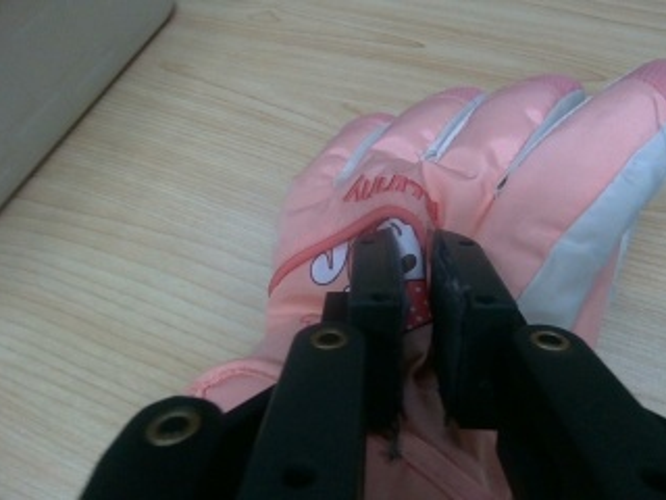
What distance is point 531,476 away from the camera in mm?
61

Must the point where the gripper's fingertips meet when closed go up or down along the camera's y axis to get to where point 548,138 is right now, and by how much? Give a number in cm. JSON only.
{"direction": "up", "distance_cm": 3.9}

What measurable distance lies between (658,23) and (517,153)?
193mm

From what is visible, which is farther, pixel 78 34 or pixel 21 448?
pixel 78 34

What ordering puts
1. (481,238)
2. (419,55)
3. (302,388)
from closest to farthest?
(302,388) → (481,238) → (419,55)

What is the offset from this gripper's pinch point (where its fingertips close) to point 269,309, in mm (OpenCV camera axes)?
(-38, 13, 39)

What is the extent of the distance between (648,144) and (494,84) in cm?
13.9

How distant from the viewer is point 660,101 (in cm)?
11.2

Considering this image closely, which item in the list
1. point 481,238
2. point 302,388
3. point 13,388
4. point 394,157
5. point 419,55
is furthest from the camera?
point 419,55

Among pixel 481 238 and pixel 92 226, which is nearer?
pixel 481 238

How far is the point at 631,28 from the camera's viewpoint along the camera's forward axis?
0.787 feet

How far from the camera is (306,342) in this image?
73 millimetres

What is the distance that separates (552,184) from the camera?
11.7cm

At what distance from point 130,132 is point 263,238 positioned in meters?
0.105

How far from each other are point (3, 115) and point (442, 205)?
0.204m

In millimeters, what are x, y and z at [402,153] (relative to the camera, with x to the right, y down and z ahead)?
(25, -34, 158)

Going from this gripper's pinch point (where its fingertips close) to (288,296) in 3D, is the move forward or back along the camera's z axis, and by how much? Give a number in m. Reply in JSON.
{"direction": "forward", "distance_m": 0.036}

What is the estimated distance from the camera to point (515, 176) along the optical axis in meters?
0.126

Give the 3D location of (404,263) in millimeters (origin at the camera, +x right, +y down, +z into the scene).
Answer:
(18, 3, 113)

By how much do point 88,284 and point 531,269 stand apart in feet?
0.597

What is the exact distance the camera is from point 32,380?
18.6 cm

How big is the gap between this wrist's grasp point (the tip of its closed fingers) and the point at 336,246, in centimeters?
3.3

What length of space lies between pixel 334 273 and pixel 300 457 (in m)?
0.086

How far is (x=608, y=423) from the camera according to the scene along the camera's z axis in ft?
0.168

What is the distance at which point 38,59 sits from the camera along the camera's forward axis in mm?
222

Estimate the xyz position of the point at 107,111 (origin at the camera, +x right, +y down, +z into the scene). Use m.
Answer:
(-0.123, -0.076, 0.258)
